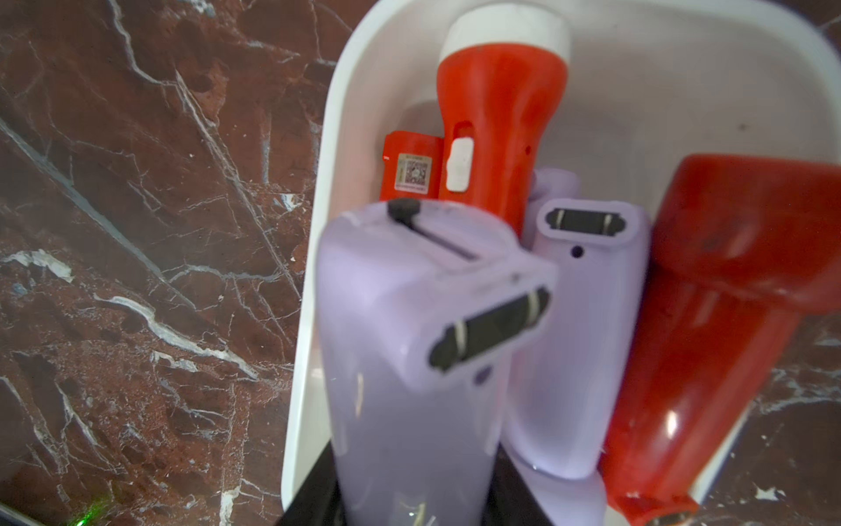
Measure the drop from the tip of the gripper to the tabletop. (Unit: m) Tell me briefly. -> The drop is 0.089 m.
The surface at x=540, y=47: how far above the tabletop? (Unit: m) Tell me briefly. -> It's 0.058 m up.
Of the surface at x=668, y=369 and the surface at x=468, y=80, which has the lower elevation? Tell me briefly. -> It's the surface at x=468, y=80.
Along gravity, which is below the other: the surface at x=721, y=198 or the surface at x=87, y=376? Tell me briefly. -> The surface at x=87, y=376 is lower.
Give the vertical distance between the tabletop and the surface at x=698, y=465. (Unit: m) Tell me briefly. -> It's 0.076 m up.
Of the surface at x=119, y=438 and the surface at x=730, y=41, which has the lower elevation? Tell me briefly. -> The surface at x=119, y=438 is lower.
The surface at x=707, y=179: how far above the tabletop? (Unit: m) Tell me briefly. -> Its height is 0.078 m.
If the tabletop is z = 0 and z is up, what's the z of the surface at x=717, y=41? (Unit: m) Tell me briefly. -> It's 0.061 m up.
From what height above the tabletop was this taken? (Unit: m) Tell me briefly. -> The camera is at 0.170 m.
